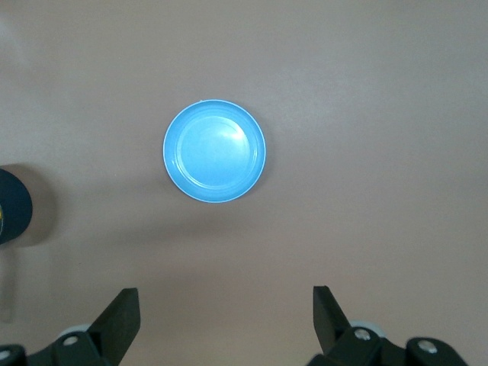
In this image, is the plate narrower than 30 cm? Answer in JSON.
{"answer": true}

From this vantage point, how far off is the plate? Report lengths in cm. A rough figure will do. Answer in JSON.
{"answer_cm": 58}

